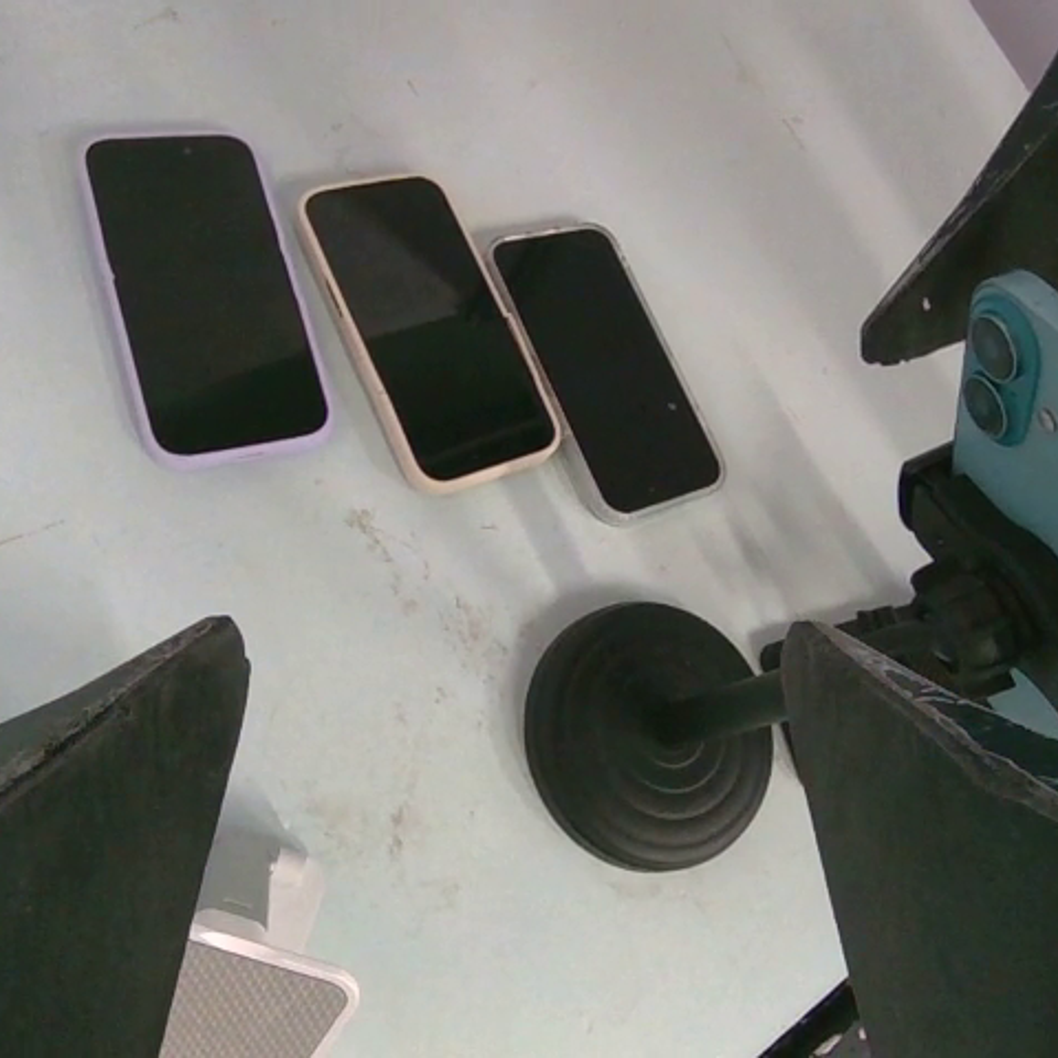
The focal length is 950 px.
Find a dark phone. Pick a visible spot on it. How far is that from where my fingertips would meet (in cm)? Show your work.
Where the fingertips would meet: pixel (504, 644), depth ≈ 14.9 cm
Dark phone: pixel (653, 463), depth ≈ 44.2 cm
Forward = object depth - fingertip depth = 44.2 - 14.9 = 29.3 cm
Right of the fingertips ≈ 6.4 cm
Down from the fingertips ≈ -4.9 cm
Total distance = √(forward² + right² + down²) = √(29.3² + 6.4² + (-4.9)²) = 30.4 cm
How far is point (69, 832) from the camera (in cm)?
9.3
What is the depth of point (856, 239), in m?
0.561
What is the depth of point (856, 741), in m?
0.115
